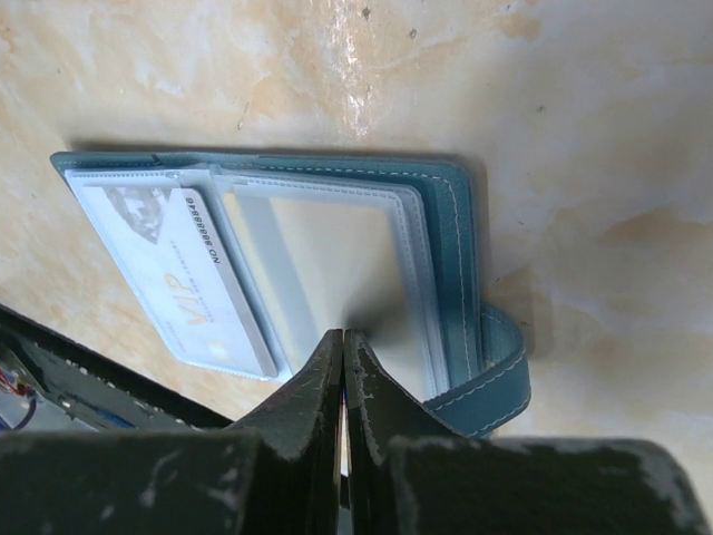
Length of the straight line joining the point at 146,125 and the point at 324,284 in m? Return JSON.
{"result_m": 0.076}
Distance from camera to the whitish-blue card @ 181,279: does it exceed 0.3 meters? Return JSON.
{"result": false}
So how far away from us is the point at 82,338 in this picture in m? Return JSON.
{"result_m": 0.327}
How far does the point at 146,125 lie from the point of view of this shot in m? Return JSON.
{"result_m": 0.152}
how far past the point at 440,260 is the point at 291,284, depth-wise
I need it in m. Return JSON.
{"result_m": 0.035}
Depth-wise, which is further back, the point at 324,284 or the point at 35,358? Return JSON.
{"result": "point at 35,358"}
